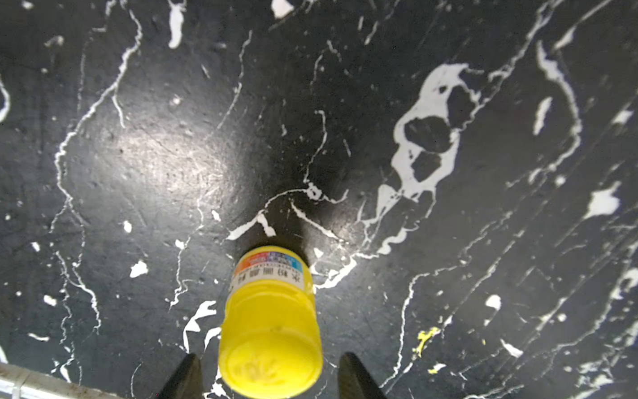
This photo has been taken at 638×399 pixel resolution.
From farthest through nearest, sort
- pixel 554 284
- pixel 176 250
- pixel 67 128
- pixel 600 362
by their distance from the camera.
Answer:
pixel 600 362
pixel 554 284
pixel 176 250
pixel 67 128

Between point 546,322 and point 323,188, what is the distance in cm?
11.8

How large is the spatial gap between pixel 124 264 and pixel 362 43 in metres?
0.121

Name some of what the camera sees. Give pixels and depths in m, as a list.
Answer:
- paint jar (270, 284): 0.100 m
- lid (270, 365): 0.090 m
- black marbled tabletop (134, 157): 0.100 m

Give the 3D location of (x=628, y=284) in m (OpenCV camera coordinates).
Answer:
(0.123, 0.032, 0.145)

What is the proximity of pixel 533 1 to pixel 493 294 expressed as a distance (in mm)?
102

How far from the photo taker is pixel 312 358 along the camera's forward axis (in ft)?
0.306

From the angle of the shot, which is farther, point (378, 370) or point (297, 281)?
point (378, 370)

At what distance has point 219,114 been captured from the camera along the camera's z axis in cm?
9.8

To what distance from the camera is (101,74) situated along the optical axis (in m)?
0.088

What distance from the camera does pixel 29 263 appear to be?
0.369ft

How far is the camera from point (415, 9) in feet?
0.308

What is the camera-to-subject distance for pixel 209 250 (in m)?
0.118

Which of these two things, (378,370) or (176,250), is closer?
(176,250)

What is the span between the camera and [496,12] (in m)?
0.097

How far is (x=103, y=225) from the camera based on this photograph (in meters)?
0.109

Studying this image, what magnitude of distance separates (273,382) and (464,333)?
0.319ft

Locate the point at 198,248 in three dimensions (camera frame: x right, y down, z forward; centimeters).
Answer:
(-5.0, 1.9, 11.8)
